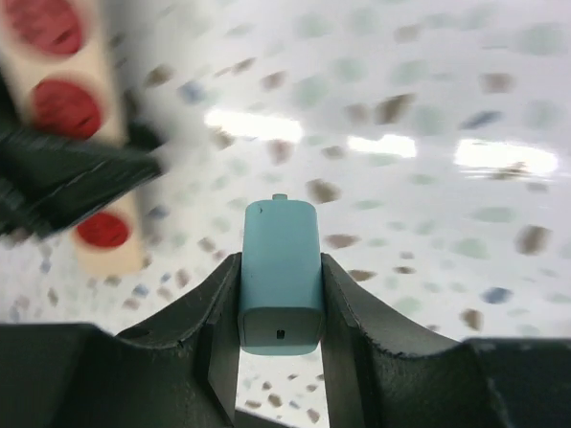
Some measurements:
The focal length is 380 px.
Between the point at (566, 242) and the point at (517, 183), what's the distance in cm?
4.7 cm
For the point at (209, 150) and the point at (566, 242), how much farther from the camera is the first in cm?
4.9 cm
Can you see whether the point at (322, 40) or the point at (516, 383) is farther from the camera?
the point at (322, 40)
I need the actual distance from the point at (5, 19) to the point at (209, 150), not the on-screen one. Measure in cm.
12.7 cm
Depth of the point at (5, 19) from the viewer in cm?
17.7 cm
